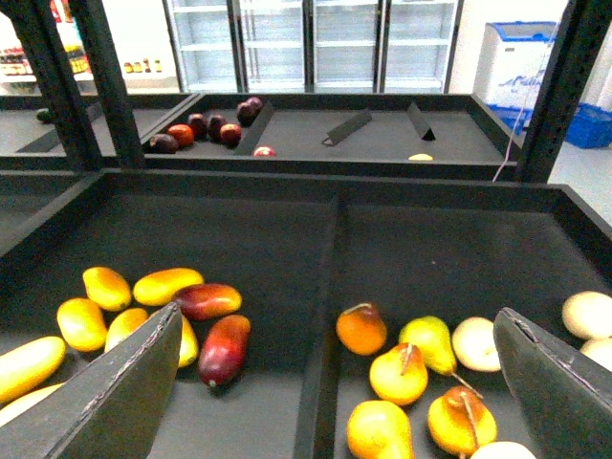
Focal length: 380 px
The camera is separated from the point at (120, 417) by 7.2 centimetres.
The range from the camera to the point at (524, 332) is 8.8 centimetres.
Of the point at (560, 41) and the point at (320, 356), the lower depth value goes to the point at (320, 356).
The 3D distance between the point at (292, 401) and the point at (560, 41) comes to 84.7 centimetres.
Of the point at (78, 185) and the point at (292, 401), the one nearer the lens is the point at (292, 401).
